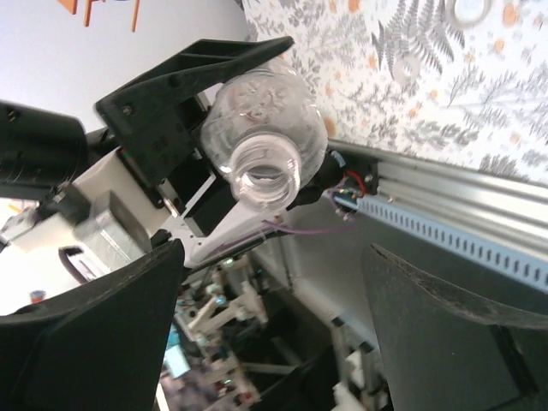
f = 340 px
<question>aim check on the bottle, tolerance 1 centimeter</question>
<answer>No.</answer>
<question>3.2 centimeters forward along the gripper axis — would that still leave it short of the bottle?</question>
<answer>Yes.</answer>
